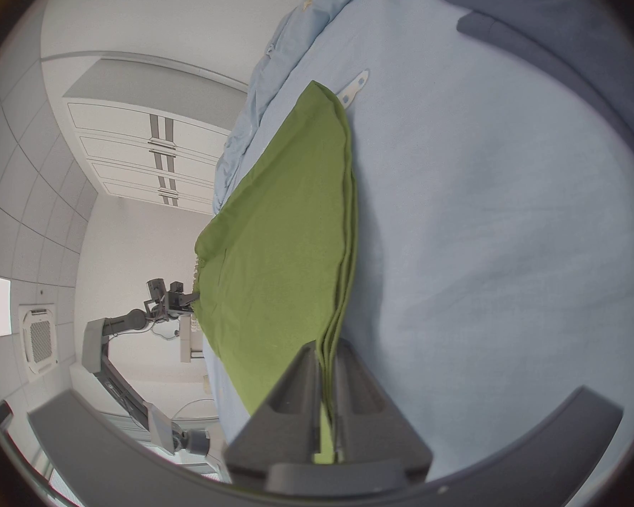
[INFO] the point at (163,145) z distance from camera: 106.6cm.
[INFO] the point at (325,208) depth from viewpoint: 10.4cm.
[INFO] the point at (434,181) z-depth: 6.1cm.
